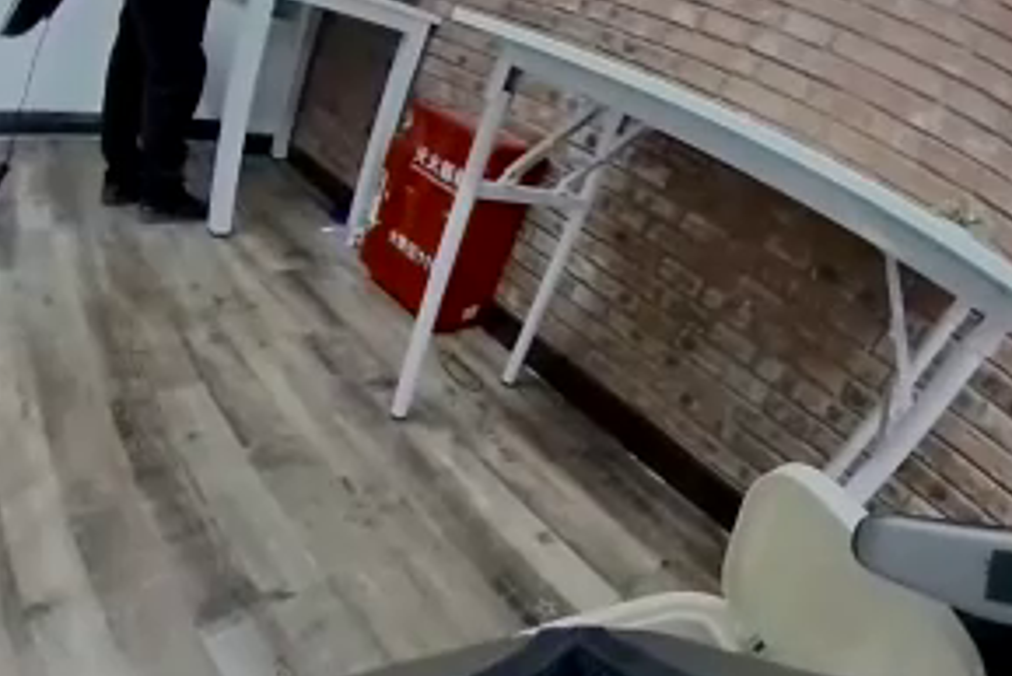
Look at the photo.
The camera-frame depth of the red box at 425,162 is one hundred twenty-eight centimetres.
